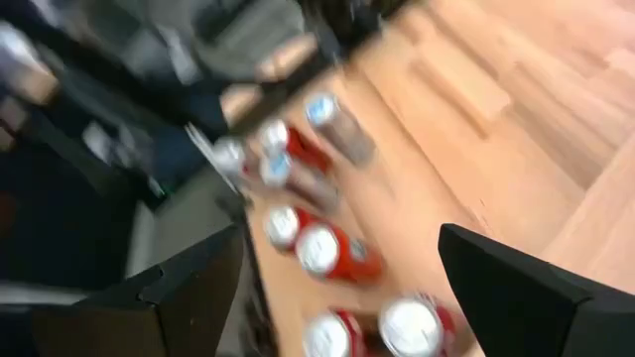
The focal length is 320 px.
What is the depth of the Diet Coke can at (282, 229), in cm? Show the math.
Physical size: about 5.7 cm
Endpoints: (271, 243), (300, 208)
Size in the image = sqrt((300 - 271)^2 + (243 - 208)^2) = 45 px
Distance from the camera = focal length * physical size / size in the image = 320 * 5.7 / 45 = 40.5 cm
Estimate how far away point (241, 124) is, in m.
0.757
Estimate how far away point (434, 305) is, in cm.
28.0
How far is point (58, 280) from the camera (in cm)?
180.0
